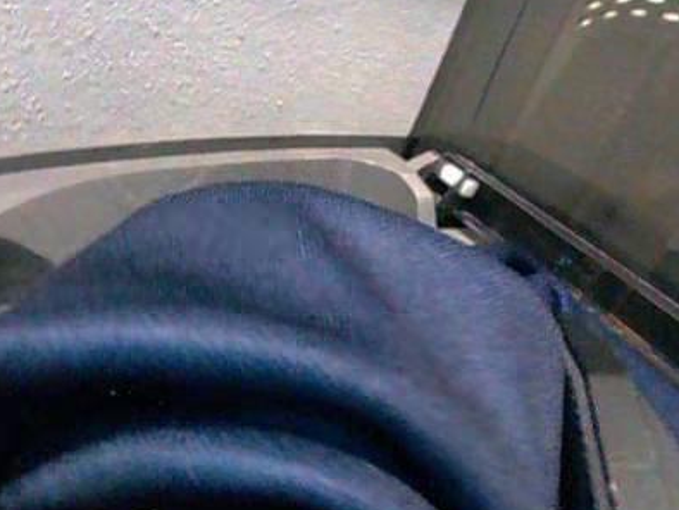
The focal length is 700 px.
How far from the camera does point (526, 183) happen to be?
0.384 m

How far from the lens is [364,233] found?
0.076 metres

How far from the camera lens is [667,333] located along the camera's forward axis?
0.938ft

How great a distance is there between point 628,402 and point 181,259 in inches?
2.05

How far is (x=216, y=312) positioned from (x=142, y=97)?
0.627 m

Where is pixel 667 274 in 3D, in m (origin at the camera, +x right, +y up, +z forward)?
(0.152, -0.009, 0.312)

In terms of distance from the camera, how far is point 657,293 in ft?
0.968

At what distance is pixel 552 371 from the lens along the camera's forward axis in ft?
0.250

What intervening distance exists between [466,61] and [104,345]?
0.404 metres

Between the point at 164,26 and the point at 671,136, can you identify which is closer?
the point at 671,136

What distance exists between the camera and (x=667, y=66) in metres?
0.325

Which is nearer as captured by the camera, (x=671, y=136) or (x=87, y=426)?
(x=87, y=426)

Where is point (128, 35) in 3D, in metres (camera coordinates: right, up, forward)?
(-0.178, 0.186, 0.601)

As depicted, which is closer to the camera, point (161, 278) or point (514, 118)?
point (161, 278)

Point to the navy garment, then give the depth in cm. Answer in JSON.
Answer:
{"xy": [288, 388], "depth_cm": 6.1}

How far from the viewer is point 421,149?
0.448 meters

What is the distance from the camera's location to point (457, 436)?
62 mm

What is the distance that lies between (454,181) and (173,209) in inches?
12.70
